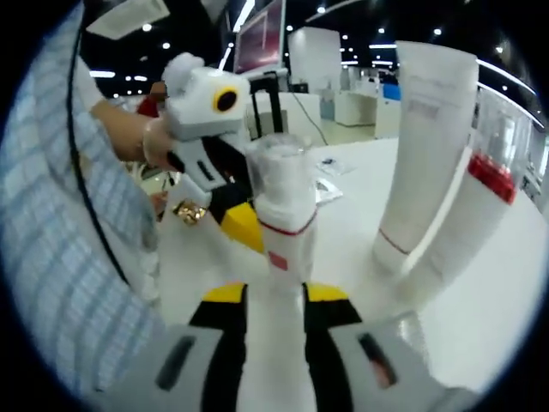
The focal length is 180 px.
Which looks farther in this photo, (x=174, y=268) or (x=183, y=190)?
(x=183, y=190)

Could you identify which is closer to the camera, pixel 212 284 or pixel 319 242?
pixel 212 284

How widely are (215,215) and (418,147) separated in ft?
0.510

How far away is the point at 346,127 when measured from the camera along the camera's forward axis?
9.608 feet

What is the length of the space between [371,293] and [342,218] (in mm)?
101

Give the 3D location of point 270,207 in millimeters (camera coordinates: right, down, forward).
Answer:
(-2, 1, 86)

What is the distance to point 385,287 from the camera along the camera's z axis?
0.131m

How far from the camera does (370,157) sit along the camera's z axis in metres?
0.339

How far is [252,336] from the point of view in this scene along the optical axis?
0.115 m

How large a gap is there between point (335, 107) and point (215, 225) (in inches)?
139.85

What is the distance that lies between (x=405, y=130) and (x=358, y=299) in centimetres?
13.7

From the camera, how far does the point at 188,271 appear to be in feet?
0.554

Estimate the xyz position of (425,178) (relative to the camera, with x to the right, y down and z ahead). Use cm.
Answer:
(9.6, -1.7, 8.5)

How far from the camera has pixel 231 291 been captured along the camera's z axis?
0.094m

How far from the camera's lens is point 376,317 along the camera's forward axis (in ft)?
0.366

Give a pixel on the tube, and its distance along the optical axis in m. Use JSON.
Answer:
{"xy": [424, 145], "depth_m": 0.077}

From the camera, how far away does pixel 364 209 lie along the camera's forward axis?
218 millimetres

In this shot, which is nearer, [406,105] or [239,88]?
[406,105]
